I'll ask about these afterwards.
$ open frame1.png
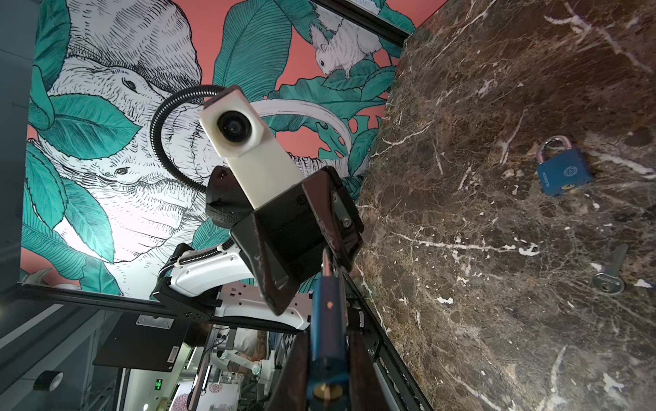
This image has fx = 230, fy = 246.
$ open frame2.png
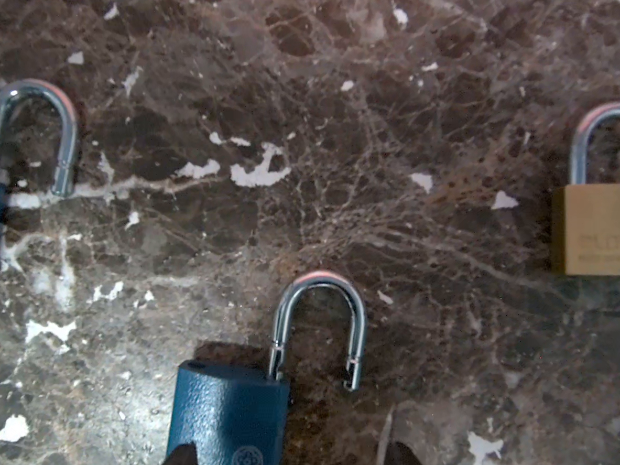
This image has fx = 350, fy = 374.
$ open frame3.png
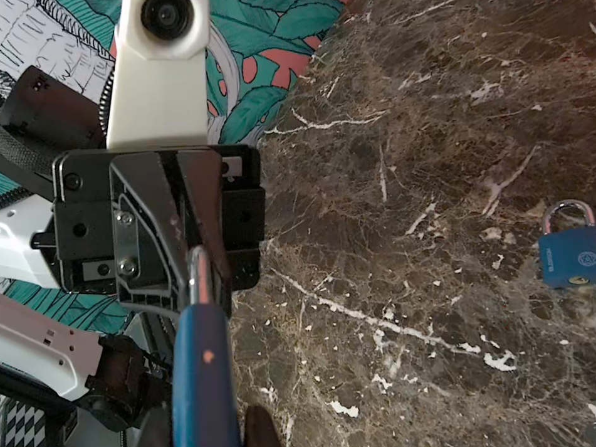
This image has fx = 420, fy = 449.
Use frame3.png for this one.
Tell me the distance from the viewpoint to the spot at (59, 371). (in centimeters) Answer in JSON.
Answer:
{"answer_cm": 43.2}
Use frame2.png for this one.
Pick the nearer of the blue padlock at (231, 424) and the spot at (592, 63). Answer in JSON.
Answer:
{"answer": "blue padlock at (231, 424)"}
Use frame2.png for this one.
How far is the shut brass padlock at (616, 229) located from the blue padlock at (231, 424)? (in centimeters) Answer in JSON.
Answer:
{"answer_cm": 13.3}
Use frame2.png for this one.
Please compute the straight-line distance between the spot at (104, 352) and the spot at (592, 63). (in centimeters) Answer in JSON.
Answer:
{"answer_cm": 19.5}
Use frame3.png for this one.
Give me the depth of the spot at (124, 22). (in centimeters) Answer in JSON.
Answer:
{"answer_cm": 15.4}
